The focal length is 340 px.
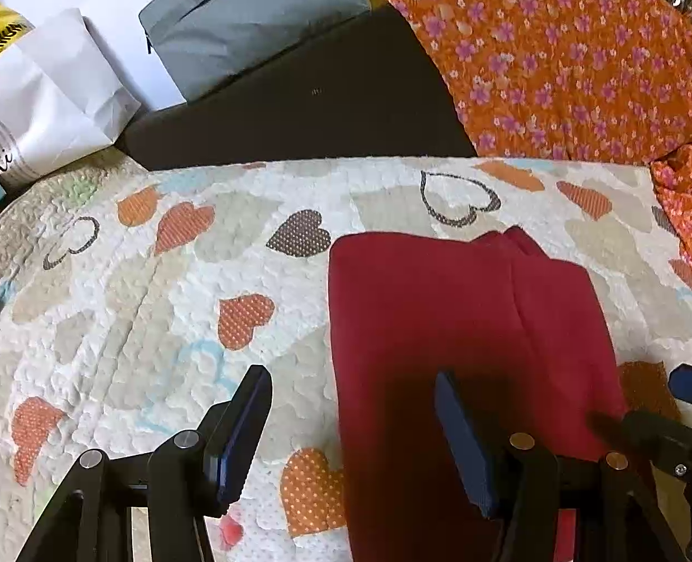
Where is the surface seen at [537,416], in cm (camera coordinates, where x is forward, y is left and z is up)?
(15.6, -10.4, -7.2)

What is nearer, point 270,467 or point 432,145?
point 270,467

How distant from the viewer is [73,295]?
0.321 m

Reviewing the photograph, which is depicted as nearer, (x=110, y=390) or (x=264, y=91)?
(x=110, y=390)

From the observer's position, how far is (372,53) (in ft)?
1.419

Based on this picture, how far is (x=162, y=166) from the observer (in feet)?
1.857

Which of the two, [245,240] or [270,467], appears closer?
[270,467]

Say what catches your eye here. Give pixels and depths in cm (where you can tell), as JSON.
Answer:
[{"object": "dark cushion", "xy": [300, 106], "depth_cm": 49.6}, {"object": "orange flowered cloth", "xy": [607, 73], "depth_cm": 37.6}, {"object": "heart-patterned quilt", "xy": [145, 307], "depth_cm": 31.3}, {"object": "grey bag", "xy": [250, 5], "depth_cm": 41.2}, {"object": "dark red garment", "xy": [462, 351], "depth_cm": 19.1}, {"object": "white paper bag", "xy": [39, 100]}]

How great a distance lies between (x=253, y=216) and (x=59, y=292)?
276 mm

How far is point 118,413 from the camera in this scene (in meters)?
0.228

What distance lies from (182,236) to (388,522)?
0.373m

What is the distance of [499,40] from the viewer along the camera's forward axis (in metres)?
0.386

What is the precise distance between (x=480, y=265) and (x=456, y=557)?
0.609 feet

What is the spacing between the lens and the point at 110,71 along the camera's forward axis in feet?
1.536

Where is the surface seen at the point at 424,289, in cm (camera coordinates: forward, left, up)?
(22.3, -5.1, -0.5)

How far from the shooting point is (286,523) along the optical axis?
170mm

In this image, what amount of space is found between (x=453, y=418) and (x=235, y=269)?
0.298 metres

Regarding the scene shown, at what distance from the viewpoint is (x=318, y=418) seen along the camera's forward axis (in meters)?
0.226
